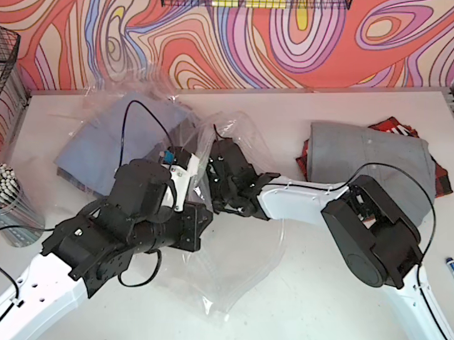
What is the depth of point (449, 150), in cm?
112.2
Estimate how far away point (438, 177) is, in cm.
102.0
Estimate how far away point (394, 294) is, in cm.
61.2
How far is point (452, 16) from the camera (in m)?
1.11
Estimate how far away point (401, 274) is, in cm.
61.6
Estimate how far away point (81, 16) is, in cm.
109.7
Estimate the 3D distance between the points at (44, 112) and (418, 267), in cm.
99.8
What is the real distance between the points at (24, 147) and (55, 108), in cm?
15.5
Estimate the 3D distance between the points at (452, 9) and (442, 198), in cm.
45.3
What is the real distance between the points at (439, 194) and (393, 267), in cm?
47.1
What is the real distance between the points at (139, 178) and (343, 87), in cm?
85.9
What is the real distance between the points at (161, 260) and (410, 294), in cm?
34.5
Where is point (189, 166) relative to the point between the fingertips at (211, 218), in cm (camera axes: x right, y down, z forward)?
-3.1, -9.0, -6.6
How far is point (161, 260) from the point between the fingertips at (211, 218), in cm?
12.2
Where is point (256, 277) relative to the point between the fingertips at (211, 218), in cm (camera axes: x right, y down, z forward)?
8.0, 12.0, 7.6
